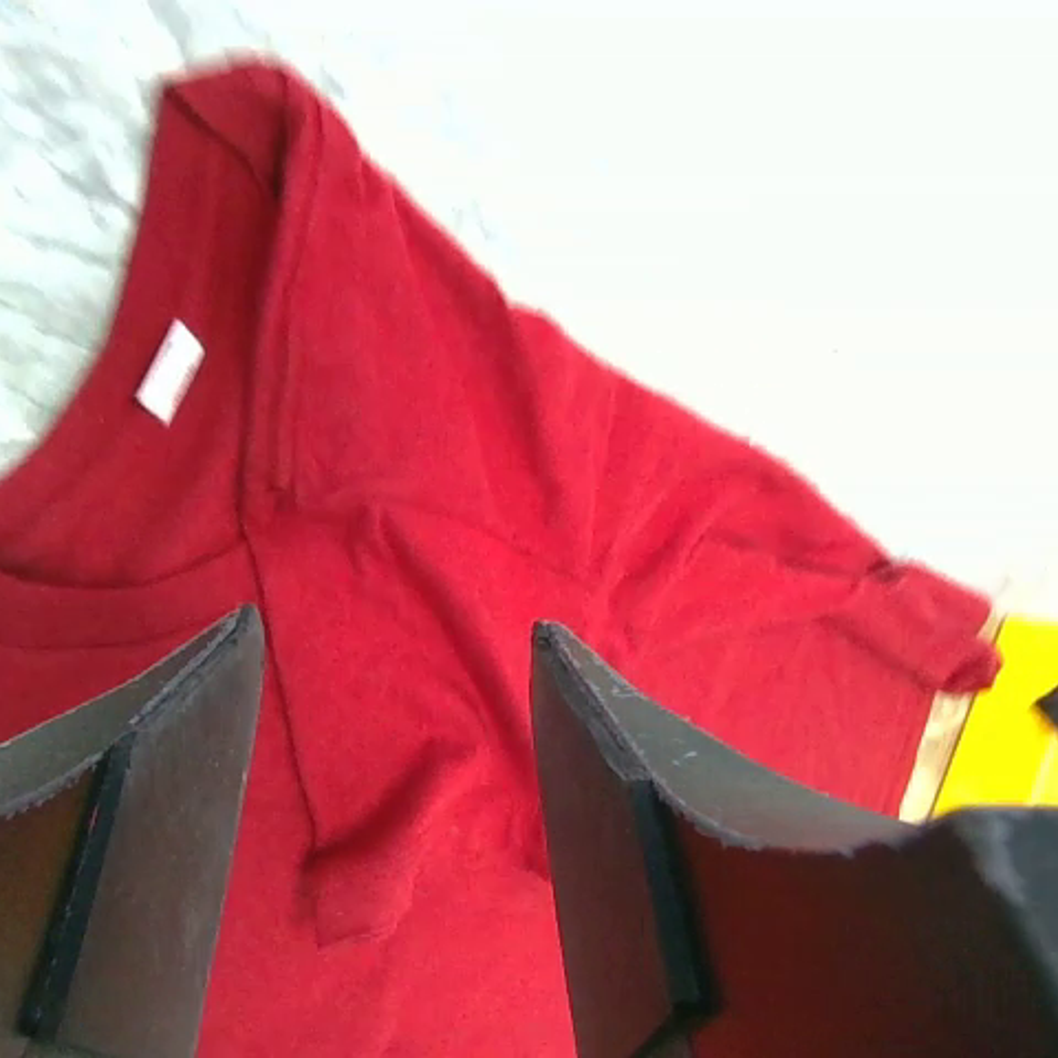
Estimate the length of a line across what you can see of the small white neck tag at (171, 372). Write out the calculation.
Actual span ≈ 2.8 cm
Opposite edges: (151, 413), (191, 334)
Span in the image = √((191 − 151)² + (413 − 334)²) = 89 px
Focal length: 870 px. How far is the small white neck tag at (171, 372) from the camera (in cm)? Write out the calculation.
Depth = focal length × actual span / span in the image = 870 × 2.8 / 89 = 27.4 cm
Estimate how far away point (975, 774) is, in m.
0.664
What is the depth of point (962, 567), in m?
0.649
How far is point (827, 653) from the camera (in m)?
0.535
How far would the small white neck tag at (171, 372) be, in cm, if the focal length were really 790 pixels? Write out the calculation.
Depth = focal length × actual span / span in the image = 790 × 2.8 / 89 = 24.9 cm
